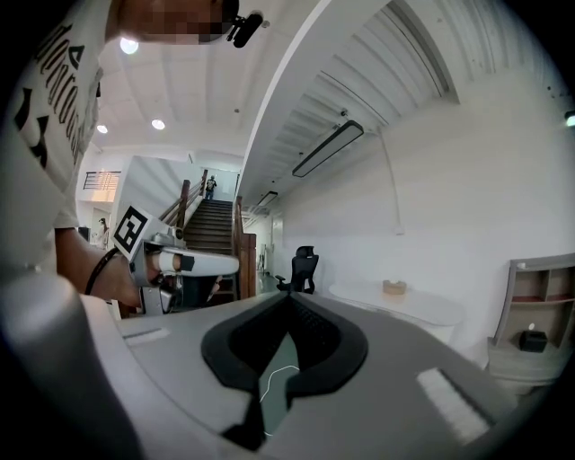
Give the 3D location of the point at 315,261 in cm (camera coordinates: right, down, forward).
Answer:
(47.1, 60.7, 229.1)

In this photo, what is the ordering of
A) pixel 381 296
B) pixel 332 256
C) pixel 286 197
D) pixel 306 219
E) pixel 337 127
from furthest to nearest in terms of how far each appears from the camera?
pixel 286 197, pixel 306 219, pixel 332 256, pixel 337 127, pixel 381 296

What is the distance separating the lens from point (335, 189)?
2198 millimetres

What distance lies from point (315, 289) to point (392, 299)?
1708 millimetres

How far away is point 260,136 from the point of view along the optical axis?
1.396 metres

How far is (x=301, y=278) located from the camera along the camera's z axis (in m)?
2.185

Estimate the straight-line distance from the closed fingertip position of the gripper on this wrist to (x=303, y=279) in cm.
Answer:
225.0

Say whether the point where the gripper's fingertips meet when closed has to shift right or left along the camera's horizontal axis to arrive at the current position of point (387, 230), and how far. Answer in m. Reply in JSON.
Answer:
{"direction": "right", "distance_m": 1.150}

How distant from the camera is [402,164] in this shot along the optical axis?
1180 mm

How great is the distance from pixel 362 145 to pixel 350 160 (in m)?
0.285

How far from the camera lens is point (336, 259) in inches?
82.65

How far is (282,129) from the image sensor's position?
1.593 metres

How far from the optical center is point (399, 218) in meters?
1.240

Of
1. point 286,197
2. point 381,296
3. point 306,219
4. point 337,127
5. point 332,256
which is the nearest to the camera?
point 381,296

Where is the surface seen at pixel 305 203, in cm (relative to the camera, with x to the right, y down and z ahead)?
(39.1, -53.7, 303.7)

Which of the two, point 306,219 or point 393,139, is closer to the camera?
point 393,139

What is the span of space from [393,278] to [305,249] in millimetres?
1336

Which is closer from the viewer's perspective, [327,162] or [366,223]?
[366,223]

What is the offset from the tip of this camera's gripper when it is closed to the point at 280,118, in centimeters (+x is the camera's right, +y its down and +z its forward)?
(-7.3, -114.5, 103.6)

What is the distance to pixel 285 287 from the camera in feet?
7.283

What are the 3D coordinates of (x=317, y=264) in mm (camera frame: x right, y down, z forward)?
(558, 727, 2536)

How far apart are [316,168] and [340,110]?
53.51 inches

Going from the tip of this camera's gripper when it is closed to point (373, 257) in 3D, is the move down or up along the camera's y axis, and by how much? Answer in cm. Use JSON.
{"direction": "down", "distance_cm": 32.6}

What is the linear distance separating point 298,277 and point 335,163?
6.758 feet

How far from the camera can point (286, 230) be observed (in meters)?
3.923

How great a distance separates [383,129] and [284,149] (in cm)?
148.2
